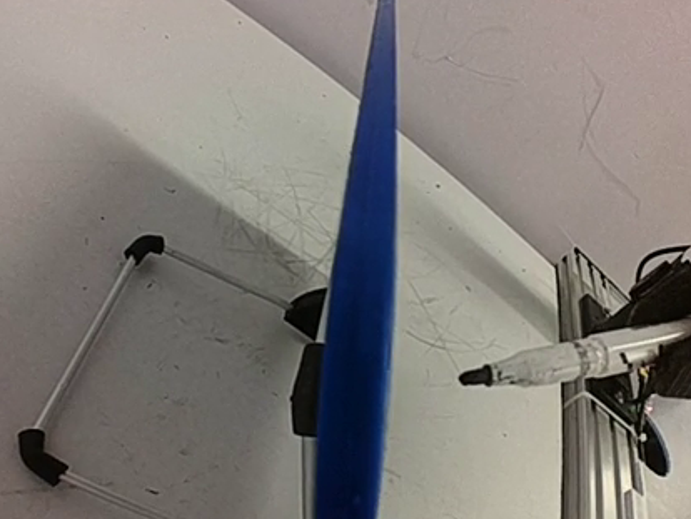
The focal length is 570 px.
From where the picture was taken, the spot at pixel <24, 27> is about 0.40 metres away.
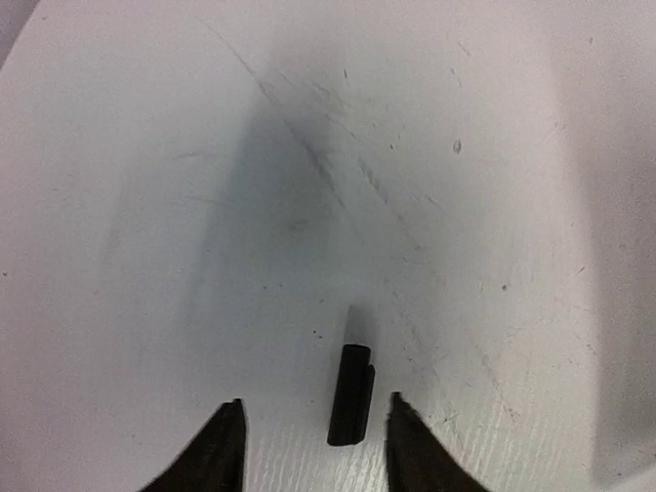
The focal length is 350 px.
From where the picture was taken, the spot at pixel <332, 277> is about 0.14 metres away.
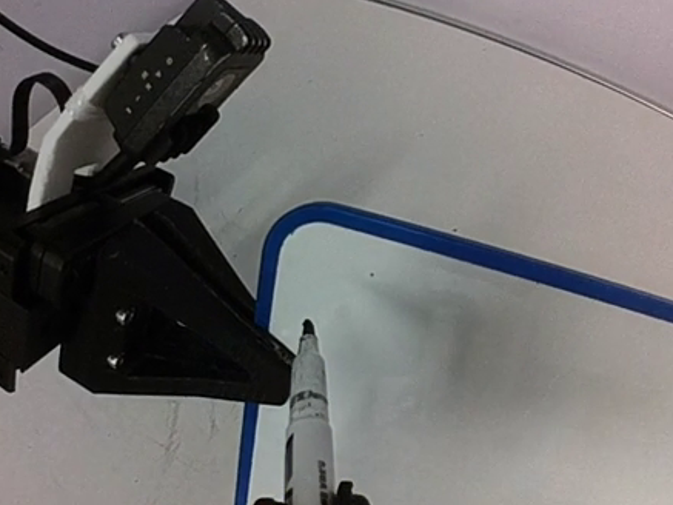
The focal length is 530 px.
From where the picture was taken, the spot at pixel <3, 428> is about 0.32 metres away.
